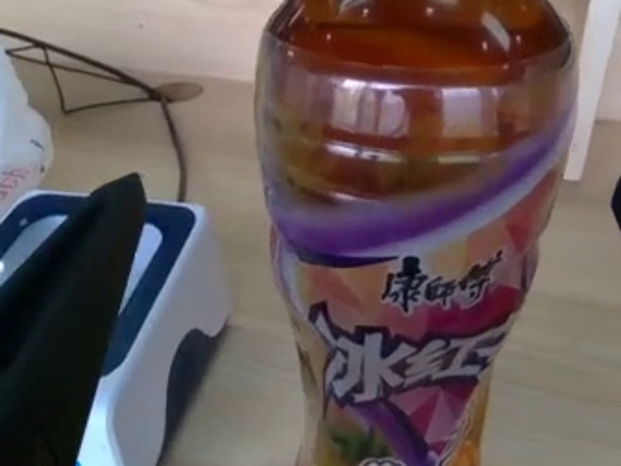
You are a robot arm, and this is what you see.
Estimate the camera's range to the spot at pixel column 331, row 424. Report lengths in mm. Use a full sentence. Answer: Seen from the camera, the spot at pixel column 331, row 424 lies at a depth of 149 mm.
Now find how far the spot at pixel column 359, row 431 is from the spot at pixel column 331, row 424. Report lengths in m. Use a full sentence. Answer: The estimated distance from the spot at pixel column 359, row 431 to the spot at pixel column 331, row 424 is 0.007 m.
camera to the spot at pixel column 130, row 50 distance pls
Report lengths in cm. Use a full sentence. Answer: The camera is separated from the spot at pixel column 130, row 50 by 59.5 cm.
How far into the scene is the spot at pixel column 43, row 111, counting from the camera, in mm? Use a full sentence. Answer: Along the camera's viewing axis, the spot at pixel column 43, row 111 is 541 mm out.
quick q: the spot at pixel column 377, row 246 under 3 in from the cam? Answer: No
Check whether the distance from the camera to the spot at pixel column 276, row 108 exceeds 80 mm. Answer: Yes
